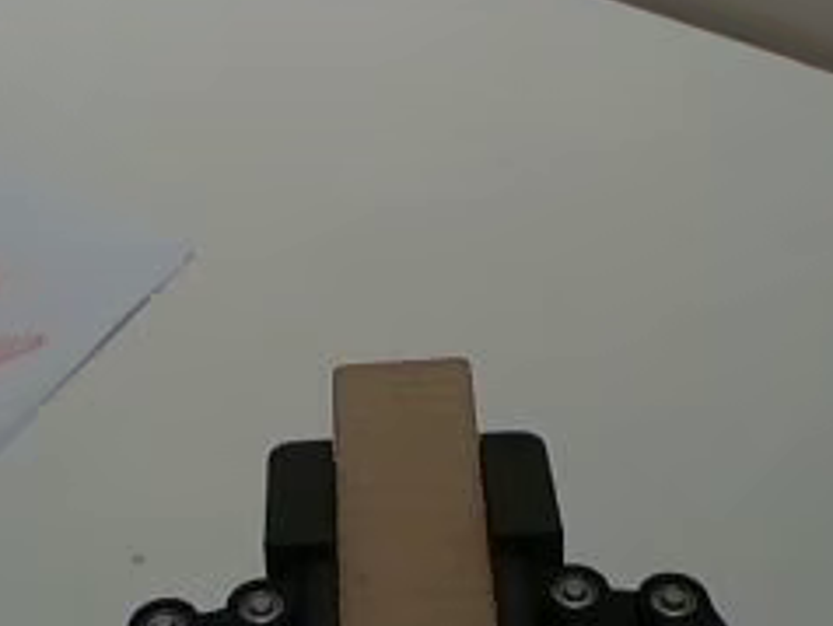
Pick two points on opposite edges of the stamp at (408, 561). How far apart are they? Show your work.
True size ≈ 1.7 cm
Opposite edges: (338, 565), (492, 557)
Size in the image = √((492 - 338)² + (565 - 557)²) = 154 px
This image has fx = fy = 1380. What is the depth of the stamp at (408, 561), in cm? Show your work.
Distance from the camera = focal length · true size / size in the image = 1380 · 1.7 / 154 = 15.2 cm
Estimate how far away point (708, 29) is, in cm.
41.6
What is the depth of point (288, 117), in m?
0.346
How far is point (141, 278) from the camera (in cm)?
29.7
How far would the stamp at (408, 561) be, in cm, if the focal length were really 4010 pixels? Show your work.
Distance from the camera = focal length · true size / size in the image = 4010 · 1.7 / 154 = 44.3 cm
